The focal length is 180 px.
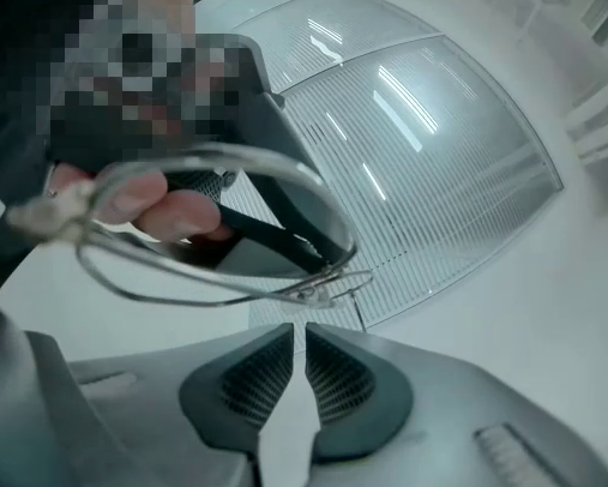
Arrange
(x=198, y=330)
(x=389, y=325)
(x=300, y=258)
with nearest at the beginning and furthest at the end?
(x=300, y=258), (x=198, y=330), (x=389, y=325)

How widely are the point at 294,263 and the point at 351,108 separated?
77.9 centimetres

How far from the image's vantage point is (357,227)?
597mm

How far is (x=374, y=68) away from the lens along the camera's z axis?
0.58m

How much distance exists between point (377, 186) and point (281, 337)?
62.0cm

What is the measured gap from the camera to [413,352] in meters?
0.05

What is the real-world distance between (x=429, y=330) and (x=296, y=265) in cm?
63.8

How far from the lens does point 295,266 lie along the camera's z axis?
8.5 cm

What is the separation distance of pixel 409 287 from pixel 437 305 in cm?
10.9

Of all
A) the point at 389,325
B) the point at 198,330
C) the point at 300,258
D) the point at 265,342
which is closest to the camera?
the point at 265,342

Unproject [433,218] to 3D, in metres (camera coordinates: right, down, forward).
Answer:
(0.447, -0.080, 0.548)

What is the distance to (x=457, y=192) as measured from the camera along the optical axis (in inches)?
20.71

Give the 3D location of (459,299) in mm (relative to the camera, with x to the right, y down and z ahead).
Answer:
(510, 189, 481)

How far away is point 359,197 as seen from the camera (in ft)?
1.96

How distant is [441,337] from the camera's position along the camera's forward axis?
47.3 cm

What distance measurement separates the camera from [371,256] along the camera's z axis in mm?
587

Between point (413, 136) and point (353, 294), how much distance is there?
0.62m

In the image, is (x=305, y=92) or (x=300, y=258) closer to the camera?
(x=300, y=258)

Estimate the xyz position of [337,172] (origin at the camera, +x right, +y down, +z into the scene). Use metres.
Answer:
(0.121, -0.255, 0.614)

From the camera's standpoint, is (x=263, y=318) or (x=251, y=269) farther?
(x=263, y=318)

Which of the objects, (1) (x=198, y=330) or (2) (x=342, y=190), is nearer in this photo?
(1) (x=198, y=330)

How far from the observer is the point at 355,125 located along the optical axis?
0.60m

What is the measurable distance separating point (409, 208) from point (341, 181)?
25.4 cm
